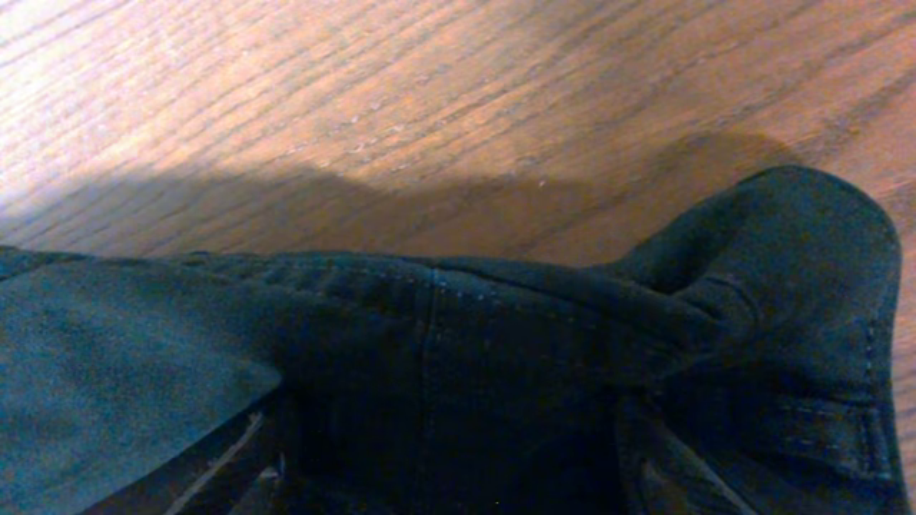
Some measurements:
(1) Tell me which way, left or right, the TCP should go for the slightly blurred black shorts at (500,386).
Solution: right
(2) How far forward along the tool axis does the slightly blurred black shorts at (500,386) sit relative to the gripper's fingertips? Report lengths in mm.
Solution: 7 mm
